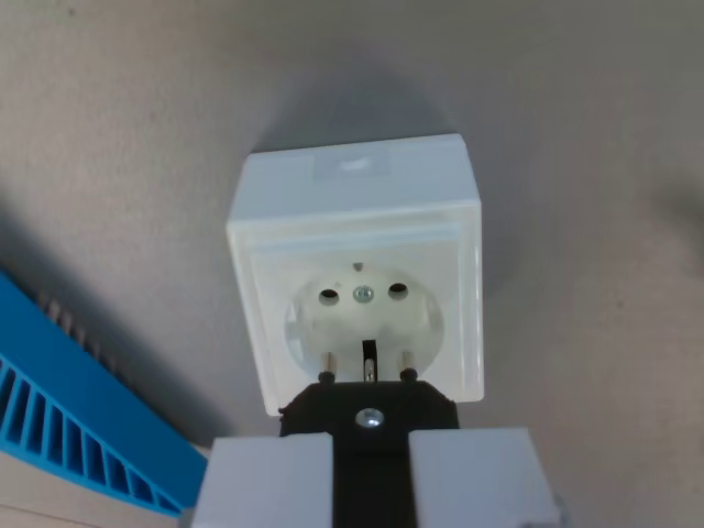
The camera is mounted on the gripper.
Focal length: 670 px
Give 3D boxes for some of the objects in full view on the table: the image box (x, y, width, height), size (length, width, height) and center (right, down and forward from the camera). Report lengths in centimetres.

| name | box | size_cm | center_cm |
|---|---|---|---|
| white power socket | [227, 134, 257, 282] | [5.9, 5.8, 5.1] | [0.3, 0.1, 18.7] |

